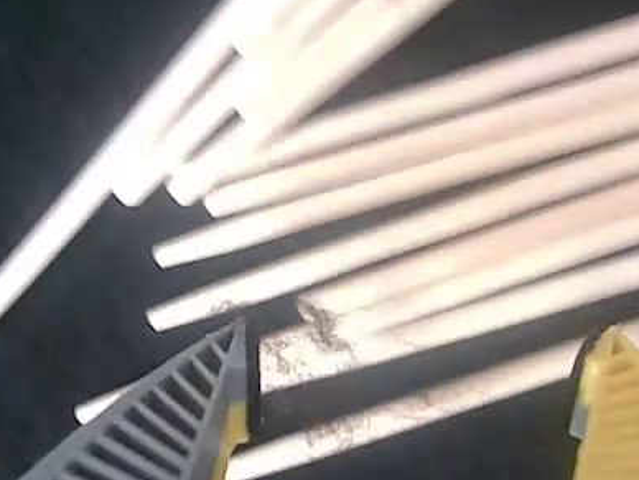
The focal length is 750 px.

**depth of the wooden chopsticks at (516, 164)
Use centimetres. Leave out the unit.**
14.4

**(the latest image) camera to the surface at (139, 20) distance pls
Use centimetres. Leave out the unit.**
15.4

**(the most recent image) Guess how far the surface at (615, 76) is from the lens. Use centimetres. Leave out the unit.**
13.9

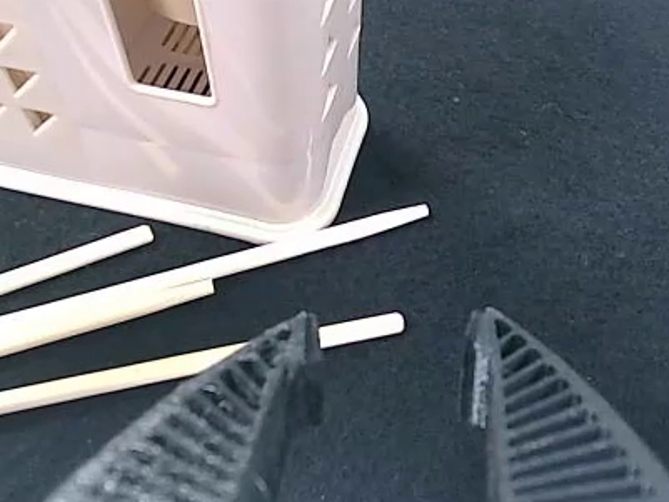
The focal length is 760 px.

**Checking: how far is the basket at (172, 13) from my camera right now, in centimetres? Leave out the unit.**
18.2

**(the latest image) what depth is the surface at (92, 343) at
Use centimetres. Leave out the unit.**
20.9

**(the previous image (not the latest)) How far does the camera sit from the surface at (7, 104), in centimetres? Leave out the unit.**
16.1

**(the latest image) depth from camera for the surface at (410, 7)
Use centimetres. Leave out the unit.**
27.3

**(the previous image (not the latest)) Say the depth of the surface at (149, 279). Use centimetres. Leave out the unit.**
16.1

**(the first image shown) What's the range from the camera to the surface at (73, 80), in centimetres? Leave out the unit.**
15.8

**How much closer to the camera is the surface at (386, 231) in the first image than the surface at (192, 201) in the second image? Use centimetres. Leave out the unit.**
8.0

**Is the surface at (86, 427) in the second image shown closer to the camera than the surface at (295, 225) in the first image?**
no

